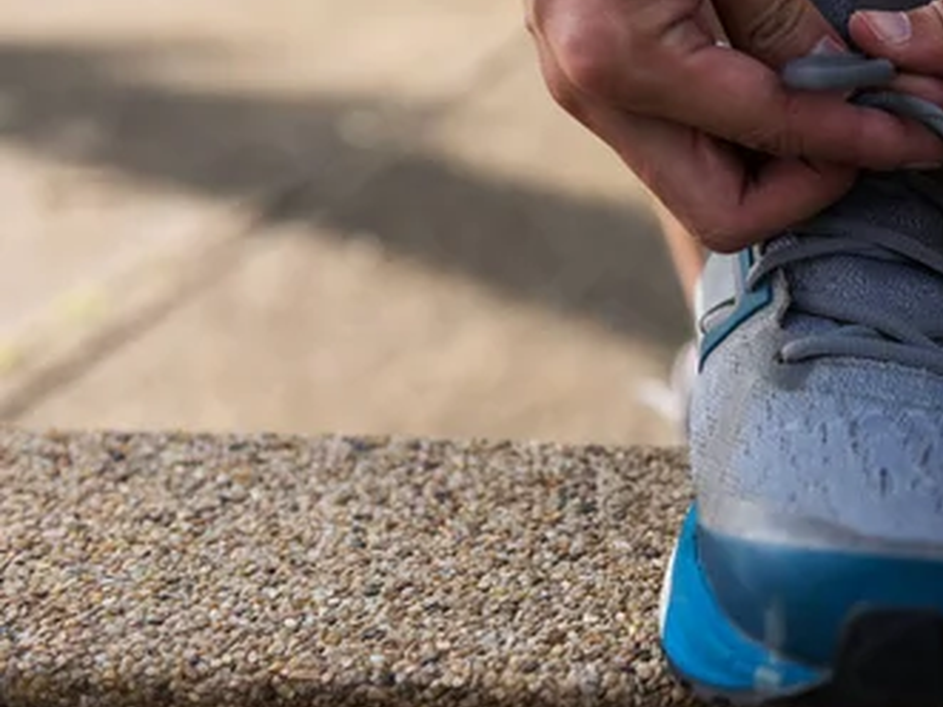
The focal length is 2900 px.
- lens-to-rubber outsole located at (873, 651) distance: 71.8 cm
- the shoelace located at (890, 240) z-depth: 80.1 cm
